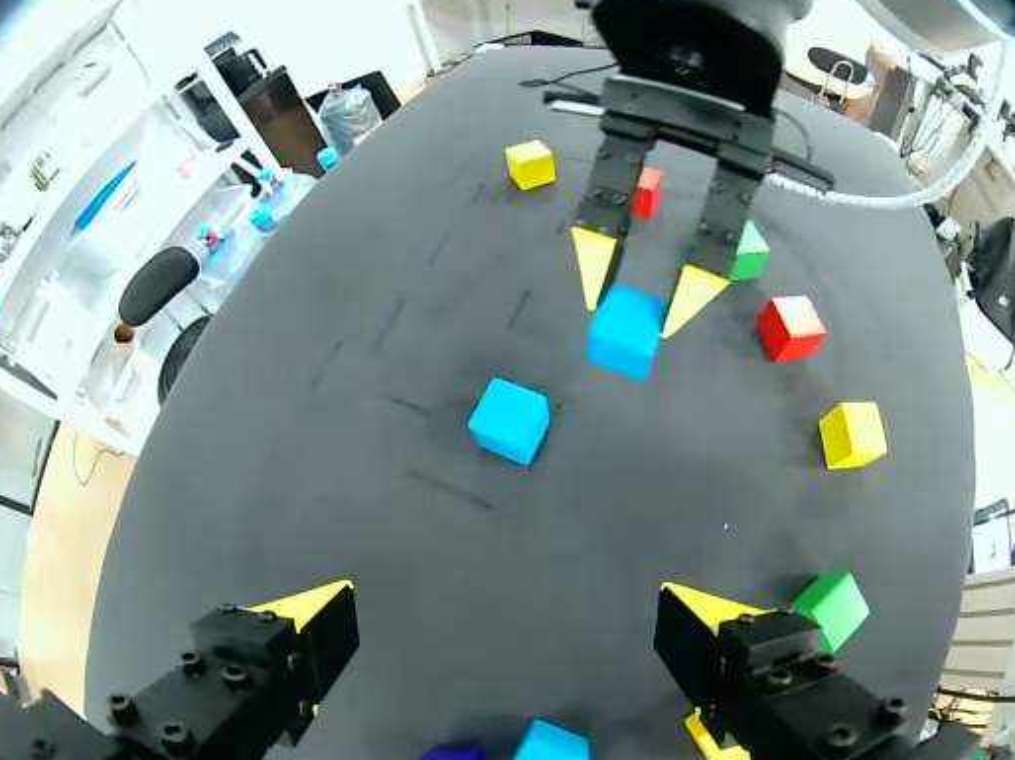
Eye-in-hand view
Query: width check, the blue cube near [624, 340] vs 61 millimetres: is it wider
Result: no
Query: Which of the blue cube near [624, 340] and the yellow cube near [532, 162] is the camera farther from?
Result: yellow cube
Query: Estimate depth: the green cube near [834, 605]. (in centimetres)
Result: 14.2
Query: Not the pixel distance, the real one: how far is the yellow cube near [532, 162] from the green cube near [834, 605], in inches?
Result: 14.1
